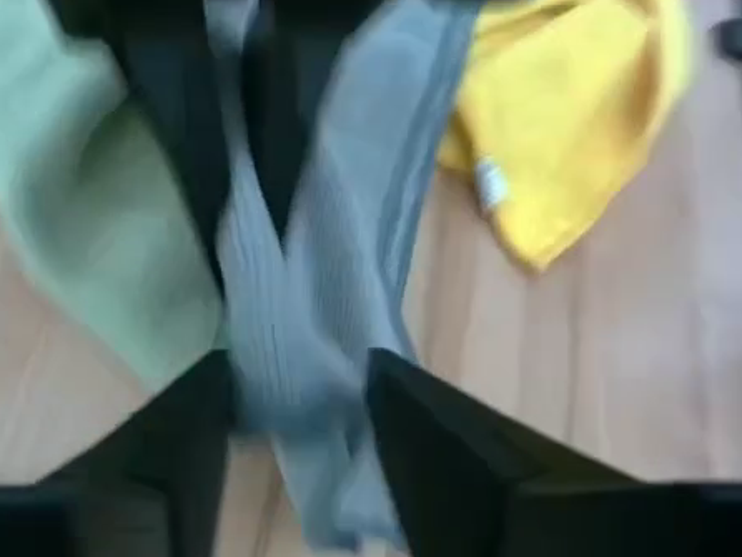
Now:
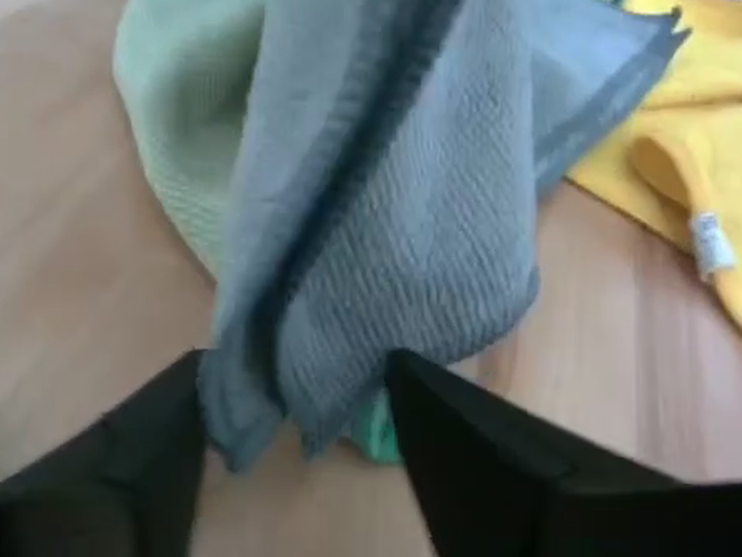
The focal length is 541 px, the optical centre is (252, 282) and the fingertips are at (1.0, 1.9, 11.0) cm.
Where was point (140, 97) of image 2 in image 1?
[5, 201]
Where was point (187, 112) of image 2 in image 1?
[48, 195]
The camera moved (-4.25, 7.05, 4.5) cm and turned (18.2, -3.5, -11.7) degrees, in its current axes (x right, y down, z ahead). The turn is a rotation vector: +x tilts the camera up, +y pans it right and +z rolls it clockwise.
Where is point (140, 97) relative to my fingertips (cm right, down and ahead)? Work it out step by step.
Match in image 1: (5, 201)
Lens distortion: small
With the camera's turn undone = (5, 201) rotated by (-18.2, 3.5, 11.7) degrees = (50, 329)
Shift in y = 329 - 97 = 232 px
Pixels from centre = 329 - 282 = 47 px
Depth = (focal length * move down - pixels from centre * move ahead) / shift = (541 * 7.05 - 47 * 4.5) / 232 = (3814.05 - 211.5) / 232 = 3602.55 / 232 = 15.5 cm
Right of the camera = (x - centre x) * depth / focal length = (140 - 252) * 15.5 / 541 = -3.2 cm
Down from the camera = (y - centre y) * depth / focal length = (97 - 282) * 15.5 / 541 = -5.3 cm
Offset = (right, down, depth) - fingertips = (-3.2, -5.3, 15.5) - (1.0, 1.9, 11.0) = (-4.2, -7.2, 4.5) cm
Between the fingers? no
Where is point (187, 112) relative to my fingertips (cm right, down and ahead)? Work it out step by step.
Match in image 1: (48, 195)
Lens distortion: small
With the camera's turn undone = (48, 195) rotated by (-18.2, 3.5, 11.7) degrees = (91, 332)
Shift in y = 332 - 112 = 220 px
Pixels from centre = 332 - 282 = 50 px
Depth = (focal length * move down - pixels from centre * move ahead) / shift = (541 * 7.05 - 50 * 4.5) / 220 = (3814.05 - 225) / 220 = 3589.05 / 220 = 16.3 cm
Right of the camera = (x - centre x) * depth / focal length = (187 - 252) * 16.3 / 541 = -2.0 cm
Down from the camera = (y - centre y) * depth / focal length = (112 - 282) * 16.3 / 541 = -5.1 cm
Offset = (right, down, depth) - fingertips = (-2.0, -5.1, 16.3) - (1.0, 1.9, 11.0) = (-3.0, -7.0, 5.3) cm
Between the fingers? no
